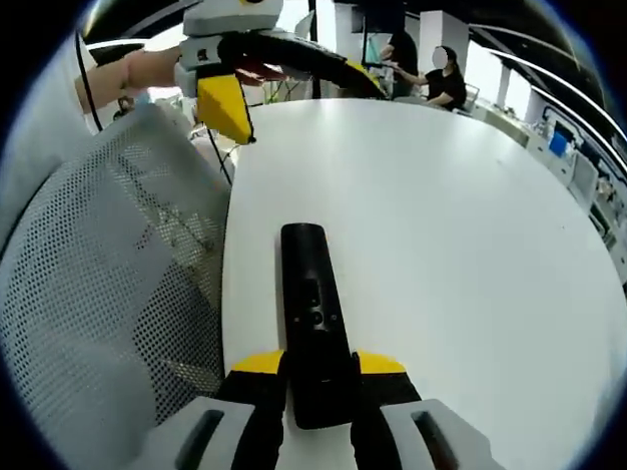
Operator: Which has the larger distance to the camera, the black remote control at column 314, row 314 or the white table at column 446, row 244?
Robot: white table
Operator: Measure the spot at pixel column 226, row 283 to the black remote control at column 314, row 314, straight line. (in mm) Leave out the unit.
Robot: 89
Operator: How far away from the viewer does the spot at pixel column 307, row 245 sit in mm? Leave out the unit.
Robot: 156
Operator: how far away is the white table at column 446, row 244 from the spot at pixel column 241, row 220
(in mm) Leave out the unit.
Robot: 217
Operator: Straight-line distance, the spot at pixel column 463, row 160 to the spot at pixel column 307, row 245 in mm? Leave out the unit.
Robot: 374
Operator: If you measured from the camera, would the spot at pixel column 463, row 160 or the spot at pixel column 241, row 220 be closer?
Robot: spot at pixel column 241, row 220
Operator: Camera distance of the spot at pixel column 373, row 105 in mm? Leave out the unit.
Robot: 562
